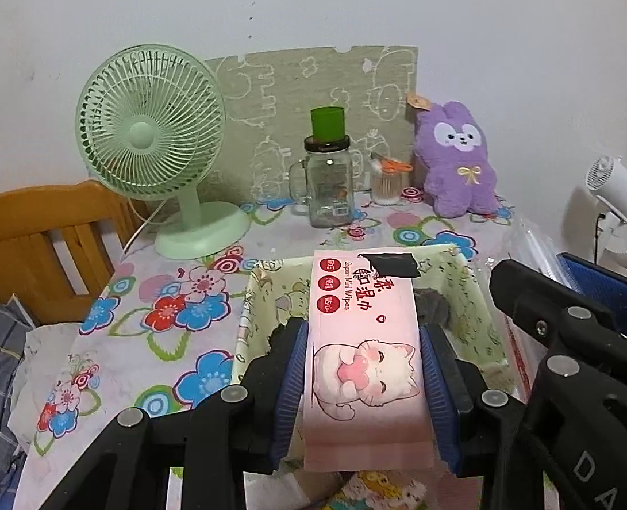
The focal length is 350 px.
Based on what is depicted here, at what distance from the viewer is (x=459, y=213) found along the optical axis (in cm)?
55.8

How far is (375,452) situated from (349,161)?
0.484 meters

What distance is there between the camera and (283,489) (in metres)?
0.222

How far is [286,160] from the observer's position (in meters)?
0.656

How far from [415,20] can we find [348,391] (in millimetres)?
646

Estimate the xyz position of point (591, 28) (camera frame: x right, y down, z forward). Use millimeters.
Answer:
(619, -522, 492)

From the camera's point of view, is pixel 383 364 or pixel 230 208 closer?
pixel 383 364

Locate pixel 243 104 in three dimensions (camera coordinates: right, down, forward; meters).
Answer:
(-0.134, -0.270, 0.595)

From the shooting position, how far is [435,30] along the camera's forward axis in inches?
20.81

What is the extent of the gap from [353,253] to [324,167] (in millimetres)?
396

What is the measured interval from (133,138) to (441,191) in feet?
1.562

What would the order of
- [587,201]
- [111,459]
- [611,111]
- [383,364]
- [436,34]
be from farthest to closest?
[587,201], [611,111], [436,34], [383,364], [111,459]

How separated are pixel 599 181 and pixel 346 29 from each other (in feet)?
2.005

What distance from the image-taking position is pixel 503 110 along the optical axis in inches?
24.08

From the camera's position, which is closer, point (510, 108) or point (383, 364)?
point (383, 364)

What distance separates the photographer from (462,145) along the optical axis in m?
0.544

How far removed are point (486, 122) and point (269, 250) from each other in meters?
0.503

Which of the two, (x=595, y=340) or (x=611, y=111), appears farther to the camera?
(x=611, y=111)

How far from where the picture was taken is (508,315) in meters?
0.117

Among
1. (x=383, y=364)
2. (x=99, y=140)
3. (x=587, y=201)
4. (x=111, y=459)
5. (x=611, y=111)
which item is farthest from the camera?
(x=587, y=201)

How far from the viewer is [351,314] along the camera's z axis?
4.89 inches

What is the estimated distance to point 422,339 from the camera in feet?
0.360

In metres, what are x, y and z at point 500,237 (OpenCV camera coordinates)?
(0.293, -0.026, 0.500)
